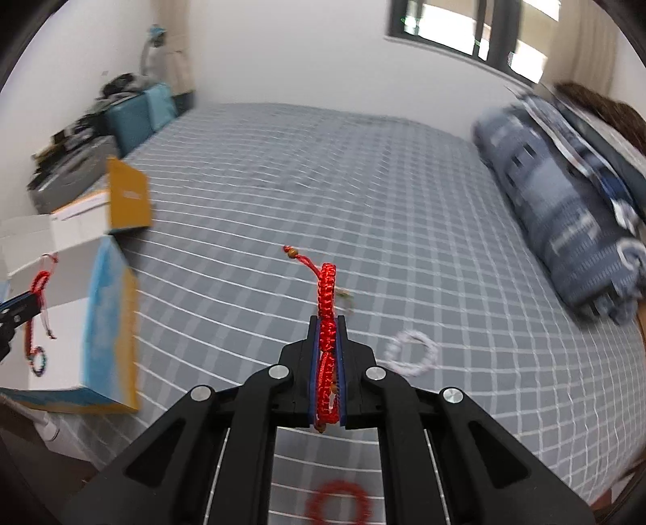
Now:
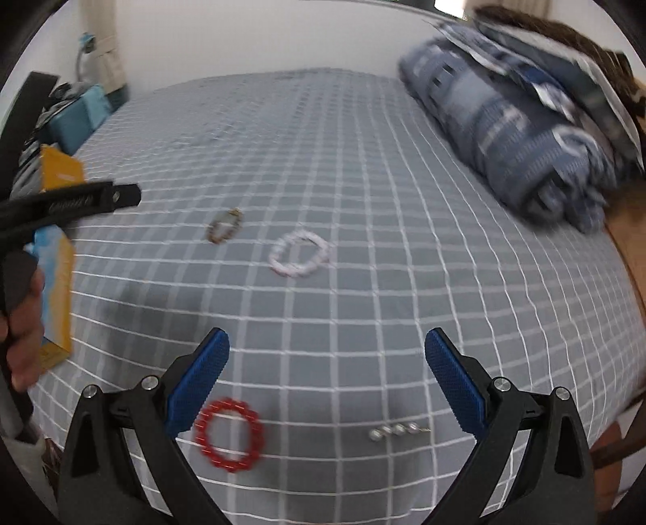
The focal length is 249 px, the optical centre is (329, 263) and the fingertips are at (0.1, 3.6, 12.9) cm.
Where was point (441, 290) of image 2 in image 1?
[513, 390]
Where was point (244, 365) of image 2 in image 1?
[363, 452]
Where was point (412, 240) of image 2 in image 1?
[497, 345]
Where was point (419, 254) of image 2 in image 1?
[501, 357]
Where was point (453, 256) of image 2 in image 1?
[524, 359]
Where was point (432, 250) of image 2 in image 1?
[509, 353]
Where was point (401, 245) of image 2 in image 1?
[488, 349]
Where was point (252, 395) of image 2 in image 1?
[365, 478]
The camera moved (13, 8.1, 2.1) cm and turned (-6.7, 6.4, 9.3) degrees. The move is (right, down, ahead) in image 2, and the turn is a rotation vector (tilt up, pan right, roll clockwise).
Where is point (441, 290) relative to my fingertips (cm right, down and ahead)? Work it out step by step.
Match in image 1: (513, 390)
Lens distortion: too large to triangulate
Estimated depth ≈ 29.2 cm
Right of the camera ≈ 14.2 cm
Down from the camera ≈ 3.4 cm
From the fingertips = (right, down, depth) − fingertips = (14.2, 3.4, 29.2) − (0.1, 3.6, 12.9) = (14.1, -0.2, 16.3) cm
Between the fingers? no
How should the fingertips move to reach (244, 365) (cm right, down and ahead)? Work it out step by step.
Match in image 1: (363, 452)
Lens distortion: too large to triangulate
Estimated depth ≈ 22.9 cm
Right of the camera ≈ -8.7 cm
Down from the camera ≈ 10.5 cm
From the fingertips = (right, down, depth) − fingertips = (-8.7, 10.5, 22.9) − (0.1, 3.6, 12.9) = (-8.8, 6.9, 10.0) cm
Between the fingers? no
